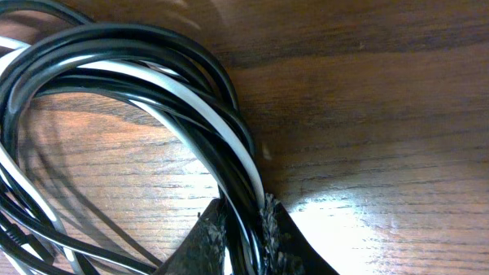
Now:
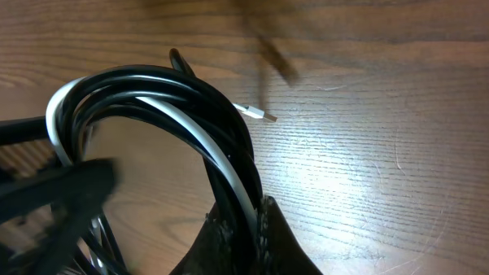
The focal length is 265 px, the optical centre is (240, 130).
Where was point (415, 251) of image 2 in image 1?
out of view
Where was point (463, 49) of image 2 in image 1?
[403, 70]
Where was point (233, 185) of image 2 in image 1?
moved
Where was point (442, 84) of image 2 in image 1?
[368, 152]
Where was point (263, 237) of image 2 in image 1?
on the gripper
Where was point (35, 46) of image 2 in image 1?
out of view
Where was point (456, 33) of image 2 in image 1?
[382, 32]
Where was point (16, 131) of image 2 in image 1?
moved
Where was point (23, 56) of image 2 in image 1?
out of view
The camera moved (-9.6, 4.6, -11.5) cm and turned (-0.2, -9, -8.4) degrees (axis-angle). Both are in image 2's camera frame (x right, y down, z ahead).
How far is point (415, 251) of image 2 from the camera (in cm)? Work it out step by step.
Same point in image 1: out of view, so can't triangulate
Depth by eye ~ 24.2 cm
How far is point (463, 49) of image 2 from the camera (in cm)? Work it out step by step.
Same point in image 1: (403, 70)
Lens distortion: small
Without the rotation = (403, 70) rotated by (0.2, 9, 8.4) degrees = (476, 92)
Parallax in y = 92 - 49 = 43 px
Pixels from centre = 92 - 130 = -38 px
Depth = (focal length * move down - pixels from centre * move ahead) / parallax = (265 * 4.6 - (-38) * (-11.5)) / 43 = (1219 - 437) / 43 = 782 / 43 = 18.2 cm
